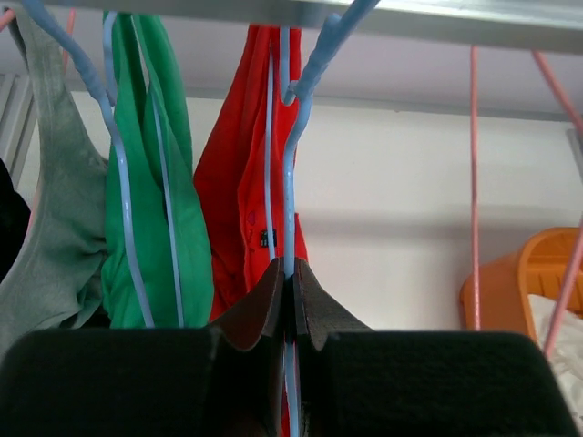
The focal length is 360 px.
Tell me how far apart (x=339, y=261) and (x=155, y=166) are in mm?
336

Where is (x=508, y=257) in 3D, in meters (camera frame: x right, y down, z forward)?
(0.282, 0.043, 0.465)

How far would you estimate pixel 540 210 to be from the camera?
0.646 metres

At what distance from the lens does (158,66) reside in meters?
0.260

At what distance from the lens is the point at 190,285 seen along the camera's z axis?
26.6cm

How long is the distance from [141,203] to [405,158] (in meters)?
0.464

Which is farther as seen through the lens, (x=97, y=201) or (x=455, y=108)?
(x=455, y=108)

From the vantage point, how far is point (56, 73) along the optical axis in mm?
249

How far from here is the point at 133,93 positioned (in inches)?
10.63

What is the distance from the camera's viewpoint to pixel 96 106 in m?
0.602

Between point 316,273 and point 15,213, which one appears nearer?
point 15,213

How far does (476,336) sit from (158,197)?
1.174ft

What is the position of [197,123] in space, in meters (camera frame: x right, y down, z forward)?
(-0.166, -0.174, 0.616)

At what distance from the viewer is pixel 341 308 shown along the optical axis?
3.60 inches

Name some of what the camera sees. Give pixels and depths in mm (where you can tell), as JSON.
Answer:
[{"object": "grey garment", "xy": [55, 228], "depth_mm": 276}, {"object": "blue hanger", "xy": [289, 182]}]

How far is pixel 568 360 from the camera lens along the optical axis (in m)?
0.511

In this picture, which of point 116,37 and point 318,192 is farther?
point 318,192

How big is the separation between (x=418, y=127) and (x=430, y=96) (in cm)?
6.9
